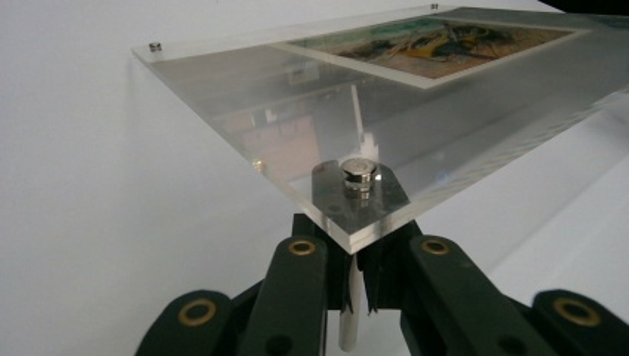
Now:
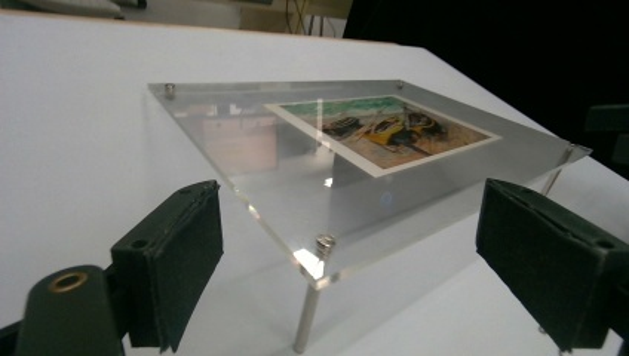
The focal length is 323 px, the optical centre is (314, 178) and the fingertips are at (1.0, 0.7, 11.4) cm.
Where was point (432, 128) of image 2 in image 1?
[489, 35]
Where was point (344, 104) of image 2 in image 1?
[368, 31]
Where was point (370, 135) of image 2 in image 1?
[406, 52]
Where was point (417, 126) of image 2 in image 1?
[468, 36]
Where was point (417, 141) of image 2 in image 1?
[473, 49]
